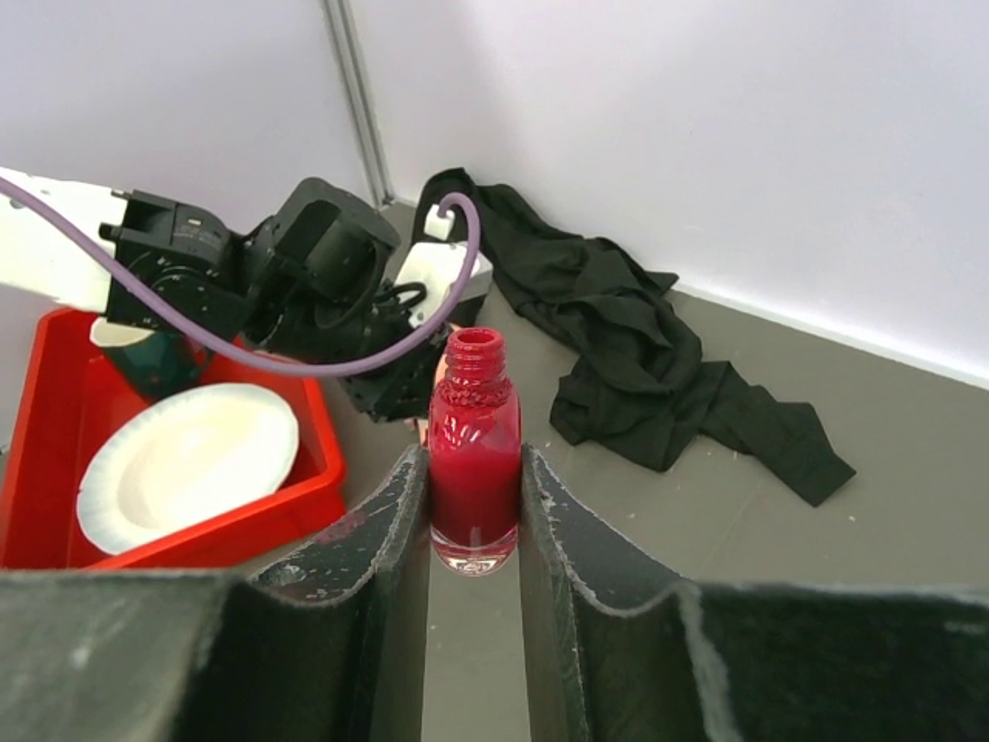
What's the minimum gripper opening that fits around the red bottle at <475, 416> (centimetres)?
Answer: 1.9 cm.
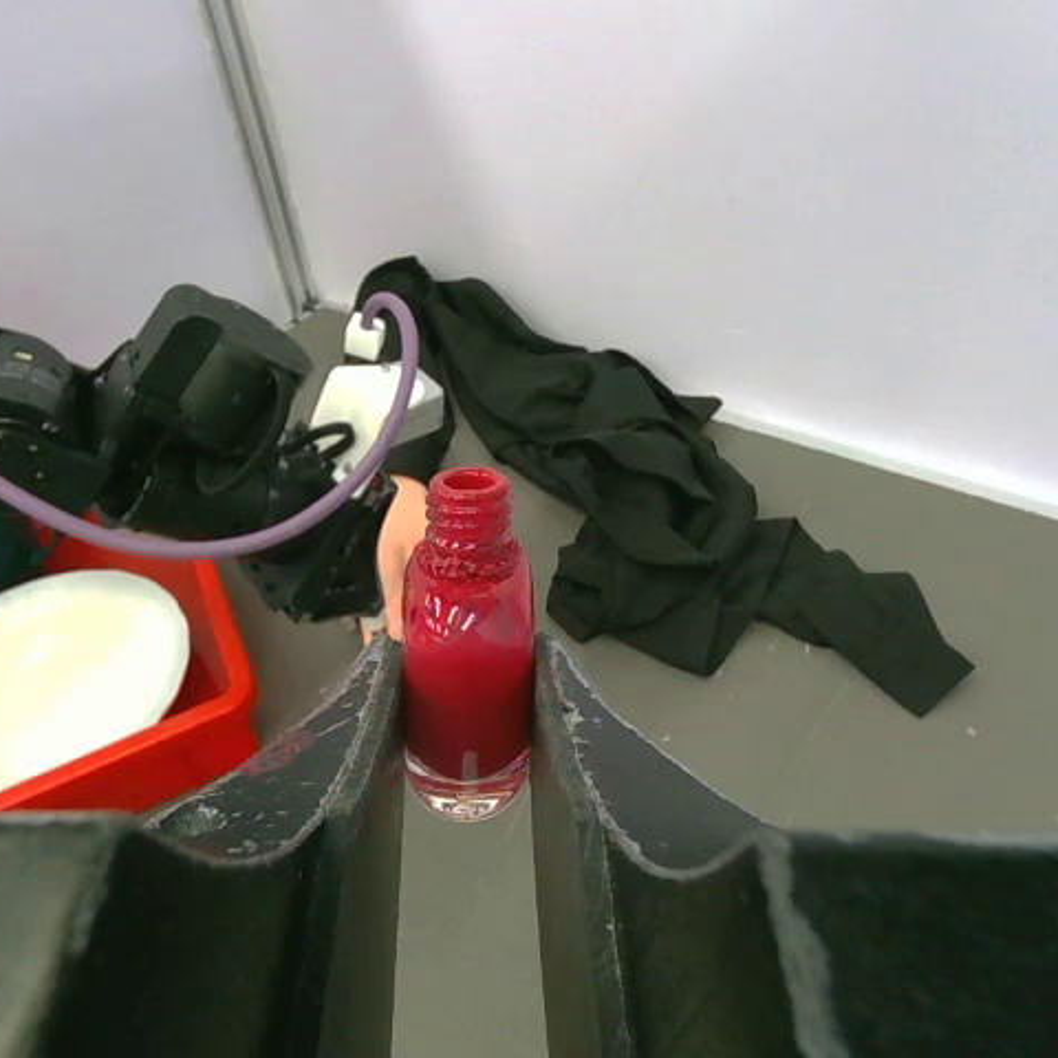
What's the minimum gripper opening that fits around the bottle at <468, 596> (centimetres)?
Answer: 1.9 cm.
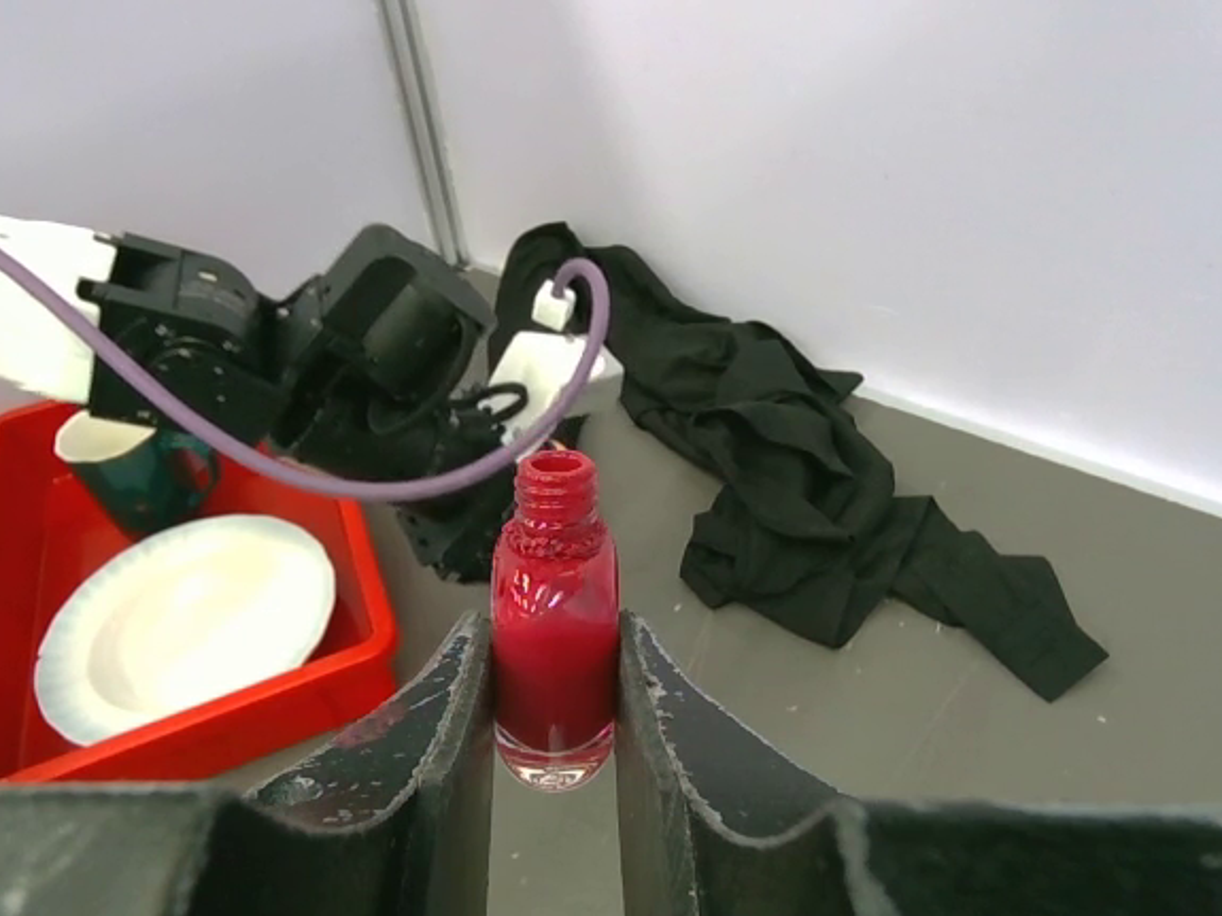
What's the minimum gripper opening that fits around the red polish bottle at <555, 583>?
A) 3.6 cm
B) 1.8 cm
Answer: B) 1.8 cm
